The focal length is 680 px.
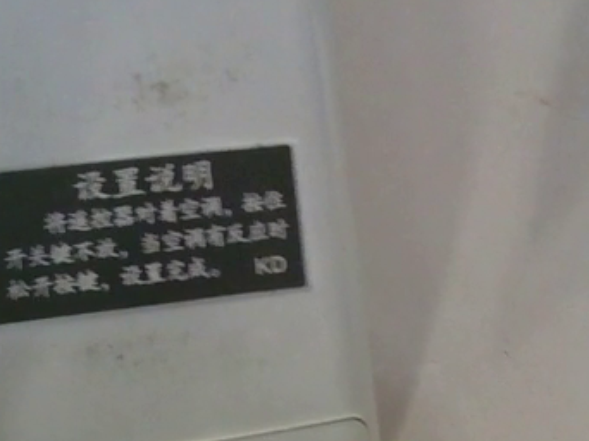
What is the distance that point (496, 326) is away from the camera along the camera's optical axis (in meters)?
0.108

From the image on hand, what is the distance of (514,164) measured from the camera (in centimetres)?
11.0

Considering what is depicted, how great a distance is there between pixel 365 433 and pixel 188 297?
0.028m

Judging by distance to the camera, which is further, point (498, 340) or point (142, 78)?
point (498, 340)

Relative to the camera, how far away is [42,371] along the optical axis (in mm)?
72

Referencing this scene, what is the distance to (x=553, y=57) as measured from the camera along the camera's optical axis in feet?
0.370

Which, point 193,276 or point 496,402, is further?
point 496,402

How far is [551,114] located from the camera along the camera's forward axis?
0.368 ft

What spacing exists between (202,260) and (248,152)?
0.014m

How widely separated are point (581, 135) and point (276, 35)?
0.189ft

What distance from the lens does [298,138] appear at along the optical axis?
82 mm

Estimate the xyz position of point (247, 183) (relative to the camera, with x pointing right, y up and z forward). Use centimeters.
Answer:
(-0.6, 0.4, 8.0)

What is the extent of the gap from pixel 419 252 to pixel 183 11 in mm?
50

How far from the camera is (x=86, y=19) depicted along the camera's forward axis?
0.248 feet

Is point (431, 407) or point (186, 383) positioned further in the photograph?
point (431, 407)

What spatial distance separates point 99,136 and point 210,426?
0.117 feet

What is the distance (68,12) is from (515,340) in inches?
3.17

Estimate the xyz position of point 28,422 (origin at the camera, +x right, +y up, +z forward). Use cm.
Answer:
(-3.0, -2.3, 7.2)

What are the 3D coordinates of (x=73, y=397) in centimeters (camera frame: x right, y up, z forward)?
(-2.5, -2.0, 7.3)

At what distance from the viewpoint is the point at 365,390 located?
8.5cm

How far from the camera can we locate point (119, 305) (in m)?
0.075
